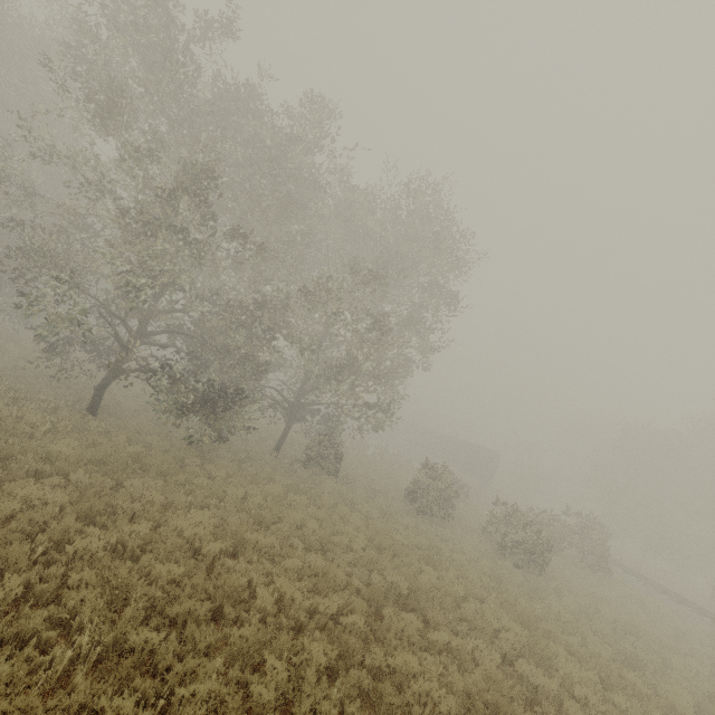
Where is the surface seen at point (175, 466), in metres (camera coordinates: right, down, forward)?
(-6.59, 3.95, 12.97)

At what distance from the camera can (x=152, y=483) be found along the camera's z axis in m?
10.7

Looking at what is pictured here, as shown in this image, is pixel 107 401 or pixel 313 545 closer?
pixel 313 545

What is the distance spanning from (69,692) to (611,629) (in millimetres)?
16967

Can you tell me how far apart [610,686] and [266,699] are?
31.7ft

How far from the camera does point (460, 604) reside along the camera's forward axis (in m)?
10.6

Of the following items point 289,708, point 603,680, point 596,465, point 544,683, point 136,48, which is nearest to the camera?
point 289,708

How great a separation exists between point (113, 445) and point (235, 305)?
7.01m

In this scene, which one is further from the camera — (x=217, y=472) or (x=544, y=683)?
(x=217, y=472)

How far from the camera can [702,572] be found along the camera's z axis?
3023 cm

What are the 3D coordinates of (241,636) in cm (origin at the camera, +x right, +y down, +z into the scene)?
(-199, 480, 616)

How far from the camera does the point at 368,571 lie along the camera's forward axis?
10.7 metres

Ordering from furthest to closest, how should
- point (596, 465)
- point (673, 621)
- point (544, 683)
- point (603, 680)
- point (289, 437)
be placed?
point (596, 465) > point (289, 437) > point (673, 621) > point (603, 680) > point (544, 683)

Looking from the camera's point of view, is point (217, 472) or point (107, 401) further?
point (107, 401)

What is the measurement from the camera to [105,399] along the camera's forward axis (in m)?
18.4

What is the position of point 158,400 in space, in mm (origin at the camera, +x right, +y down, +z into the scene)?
(-8206, 1770, 14711)

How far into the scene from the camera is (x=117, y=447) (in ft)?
42.4

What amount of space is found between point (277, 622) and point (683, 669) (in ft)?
45.7

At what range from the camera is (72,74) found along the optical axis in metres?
13.1

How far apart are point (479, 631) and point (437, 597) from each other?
174cm
